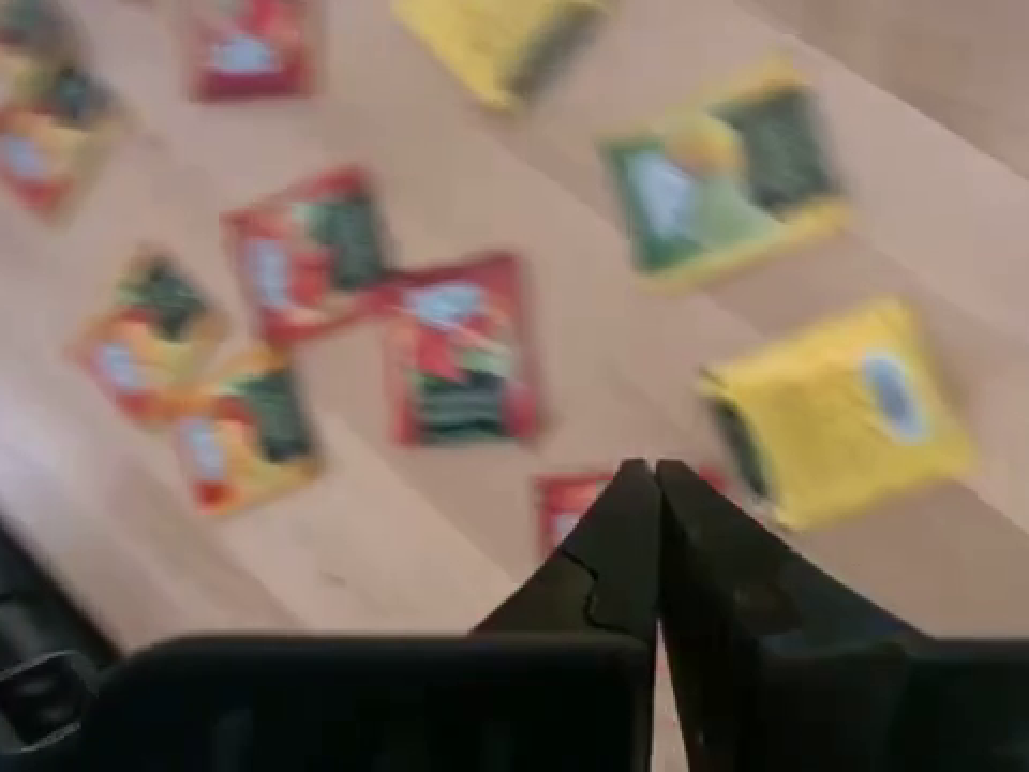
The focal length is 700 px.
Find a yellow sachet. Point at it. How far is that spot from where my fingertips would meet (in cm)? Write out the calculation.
Where the fingertips would meet: at (660, 501), depth ≈ 10.9 cm
Yellow sachet: at (841, 419), depth ≈ 24.7 cm
Forward = object depth - fingertip depth = 24.7 - 10.9 = 13.8 cm
Right of the fingertips ≈ 7.8 cm
Down from the fingertips ≈ -0.6 cm
Straight-line distance = √(forward² + right² + down²) = √(13.8² + 7.8² + (-0.6)²) = 15.9 cm
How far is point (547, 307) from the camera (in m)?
0.28
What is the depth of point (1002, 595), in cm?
23.6
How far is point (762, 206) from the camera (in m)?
0.25
